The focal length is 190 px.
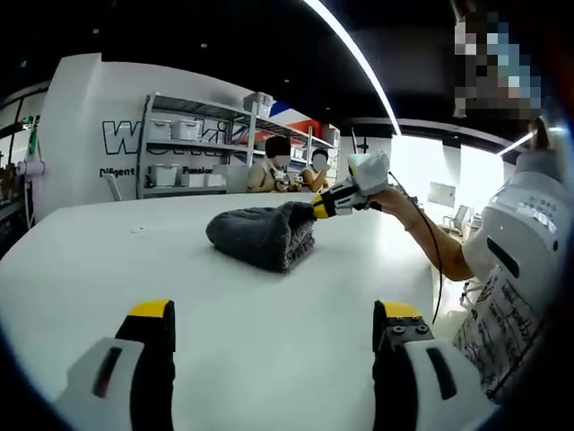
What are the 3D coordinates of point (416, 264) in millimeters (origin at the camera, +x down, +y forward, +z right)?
(106, 336, 301)

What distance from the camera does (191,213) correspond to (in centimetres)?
63.9

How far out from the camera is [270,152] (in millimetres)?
1821

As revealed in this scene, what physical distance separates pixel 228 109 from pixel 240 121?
78.0cm

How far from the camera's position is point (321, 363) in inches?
5.06

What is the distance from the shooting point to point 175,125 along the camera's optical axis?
181.9cm

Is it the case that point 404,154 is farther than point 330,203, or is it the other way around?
point 404,154

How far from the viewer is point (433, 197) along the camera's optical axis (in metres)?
4.260

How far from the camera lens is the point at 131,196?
1.966m

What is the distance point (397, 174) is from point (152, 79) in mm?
6515

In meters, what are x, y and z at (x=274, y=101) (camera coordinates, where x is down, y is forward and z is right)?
(-2.647, 3.794, -0.158)

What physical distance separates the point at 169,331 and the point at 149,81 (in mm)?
3158

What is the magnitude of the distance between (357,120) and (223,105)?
14.839ft

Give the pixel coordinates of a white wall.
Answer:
(85, 117)

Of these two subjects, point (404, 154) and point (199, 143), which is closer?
point (199, 143)

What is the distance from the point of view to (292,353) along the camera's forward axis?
0.141 m

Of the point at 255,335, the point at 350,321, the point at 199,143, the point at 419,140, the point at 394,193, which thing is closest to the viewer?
the point at 255,335

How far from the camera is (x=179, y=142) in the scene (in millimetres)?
1807
